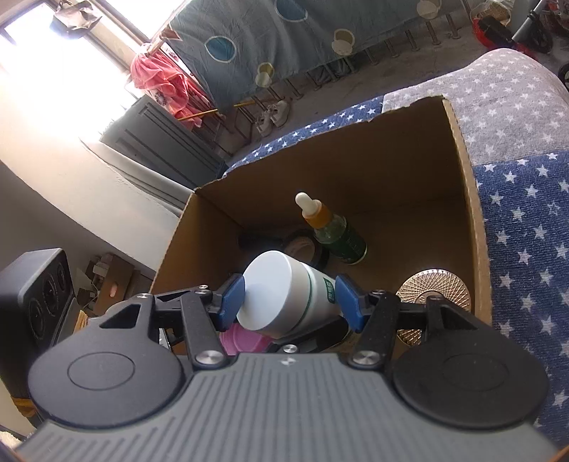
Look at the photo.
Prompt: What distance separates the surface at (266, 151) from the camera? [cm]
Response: Estimated at 52.9 centimetres.

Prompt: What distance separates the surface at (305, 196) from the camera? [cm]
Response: Estimated at 21.9 centimetres.

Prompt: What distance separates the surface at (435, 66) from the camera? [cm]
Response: Estimated at 111.9 centimetres.

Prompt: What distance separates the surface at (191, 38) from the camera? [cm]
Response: Estimated at 146.9 centimetres.

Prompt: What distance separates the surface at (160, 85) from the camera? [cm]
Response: Estimated at 169.7 centimetres.

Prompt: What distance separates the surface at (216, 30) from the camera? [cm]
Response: Estimated at 141.0 centimetres.

